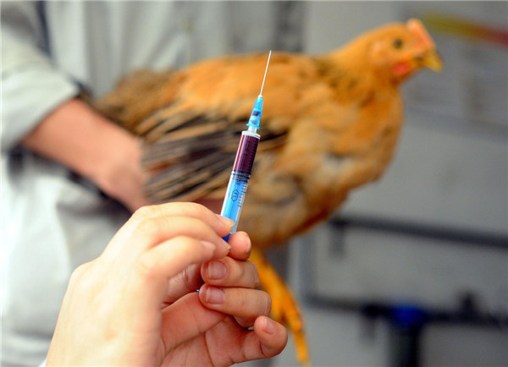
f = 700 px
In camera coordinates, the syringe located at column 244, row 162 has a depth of 34.4 cm.
